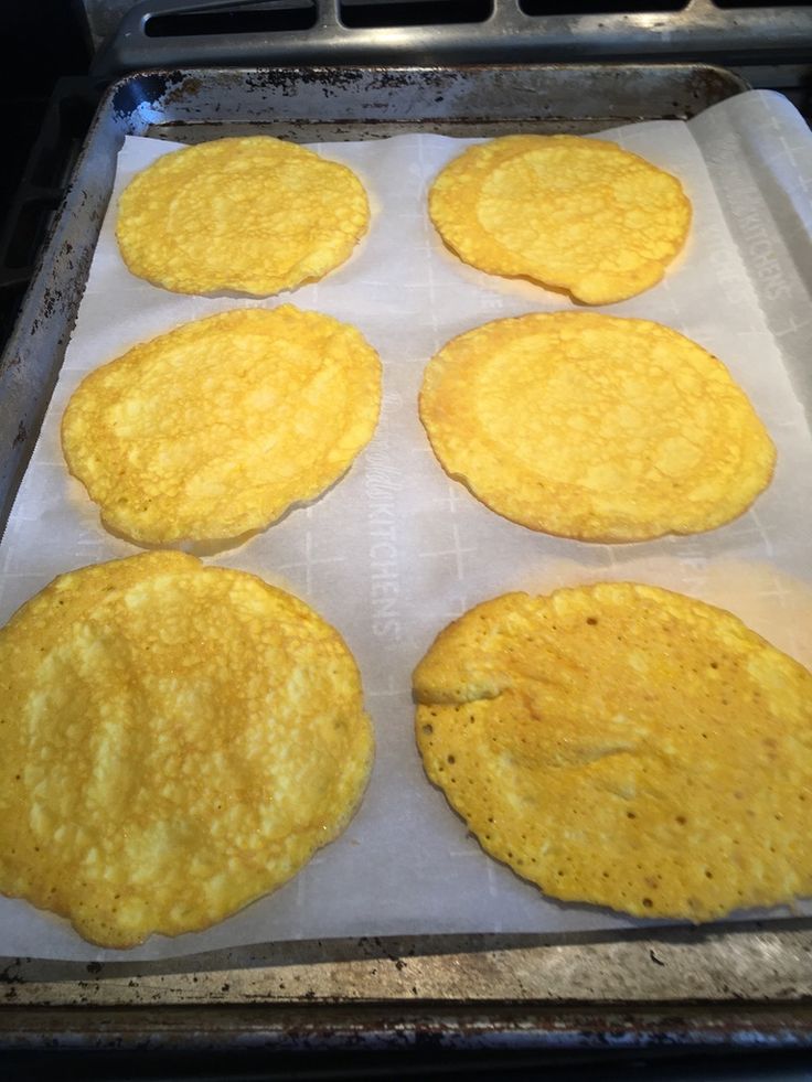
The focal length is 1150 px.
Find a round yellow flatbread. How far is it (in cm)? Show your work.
Position in the image: (596, 428)
Endpoints: (420, 392), (771, 464)
Size in the image = √((771 − 420)² + (464 − 392)²) = 358 px
Physical size ≈ 15.0 cm
Depth = focal length × physical size ÷ size in the image = 1150 × 15.0 ÷ 358 = 48.2 cm
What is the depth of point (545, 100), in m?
0.593
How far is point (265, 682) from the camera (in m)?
0.419
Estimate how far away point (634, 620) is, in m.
0.430
